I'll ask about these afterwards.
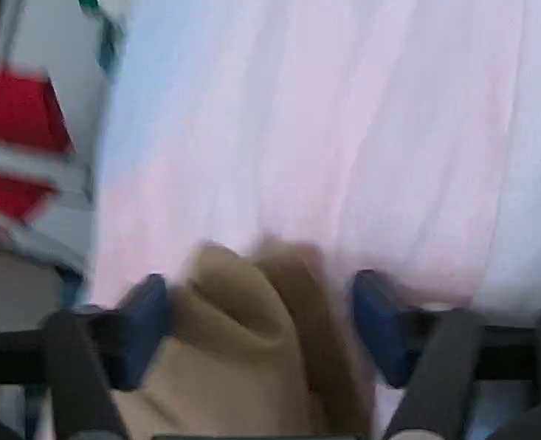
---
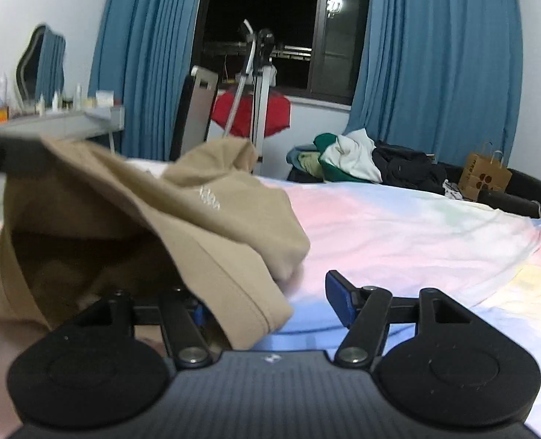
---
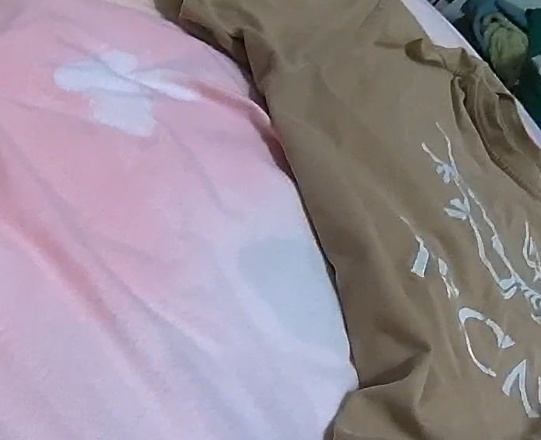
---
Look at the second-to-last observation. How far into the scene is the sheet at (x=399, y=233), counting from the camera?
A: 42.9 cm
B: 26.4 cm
A: 42.9 cm

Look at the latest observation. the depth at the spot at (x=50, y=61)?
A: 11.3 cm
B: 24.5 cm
B: 24.5 cm

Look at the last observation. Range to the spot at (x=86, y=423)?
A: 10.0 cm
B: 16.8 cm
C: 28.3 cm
B: 16.8 cm

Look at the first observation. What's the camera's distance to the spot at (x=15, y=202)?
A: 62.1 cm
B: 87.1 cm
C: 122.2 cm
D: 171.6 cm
C: 122.2 cm

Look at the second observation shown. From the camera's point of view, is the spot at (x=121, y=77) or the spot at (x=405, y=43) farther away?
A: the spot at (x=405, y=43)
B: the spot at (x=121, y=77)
B: the spot at (x=121, y=77)

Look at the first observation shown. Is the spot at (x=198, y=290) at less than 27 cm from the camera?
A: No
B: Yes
B: Yes

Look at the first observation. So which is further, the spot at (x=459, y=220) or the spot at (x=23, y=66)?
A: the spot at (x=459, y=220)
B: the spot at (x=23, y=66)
B: the spot at (x=23, y=66)

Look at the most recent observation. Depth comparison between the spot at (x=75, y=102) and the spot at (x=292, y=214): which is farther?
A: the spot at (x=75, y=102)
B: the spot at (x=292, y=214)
B: the spot at (x=292, y=214)

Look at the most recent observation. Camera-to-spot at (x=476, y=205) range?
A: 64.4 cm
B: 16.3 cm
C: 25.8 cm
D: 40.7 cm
D: 40.7 cm

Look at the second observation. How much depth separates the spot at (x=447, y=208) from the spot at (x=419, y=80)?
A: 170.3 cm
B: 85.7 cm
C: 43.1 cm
B: 85.7 cm

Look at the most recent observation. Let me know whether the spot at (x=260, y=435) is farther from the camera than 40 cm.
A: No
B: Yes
A: No

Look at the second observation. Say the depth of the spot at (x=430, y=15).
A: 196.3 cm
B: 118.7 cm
B: 118.7 cm

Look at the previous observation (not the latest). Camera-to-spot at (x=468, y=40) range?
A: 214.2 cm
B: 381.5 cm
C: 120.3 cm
C: 120.3 cm

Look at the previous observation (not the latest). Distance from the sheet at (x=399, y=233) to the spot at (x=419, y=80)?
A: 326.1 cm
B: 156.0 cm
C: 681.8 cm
B: 156.0 cm

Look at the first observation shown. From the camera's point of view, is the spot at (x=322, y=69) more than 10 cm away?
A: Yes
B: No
A: Yes

